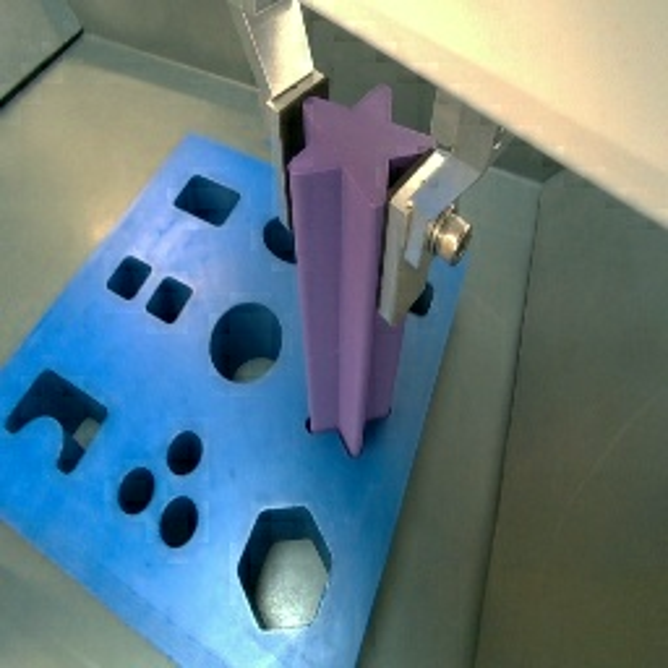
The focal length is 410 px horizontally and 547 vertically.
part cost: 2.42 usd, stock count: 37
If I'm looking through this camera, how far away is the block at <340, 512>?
20.3 centimetres
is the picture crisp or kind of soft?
a bit soft and low-res
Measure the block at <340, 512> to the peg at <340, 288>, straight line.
9.7 centimetres
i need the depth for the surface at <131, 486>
21.4 centimetres
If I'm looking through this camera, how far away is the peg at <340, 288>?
14.7 centimetres
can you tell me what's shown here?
a metal gripper is holding a long purple star-shaped piece over a blue board with variously shaped holes.
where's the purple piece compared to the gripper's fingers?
it's held between the two metal fingers.
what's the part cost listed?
2.42 usd
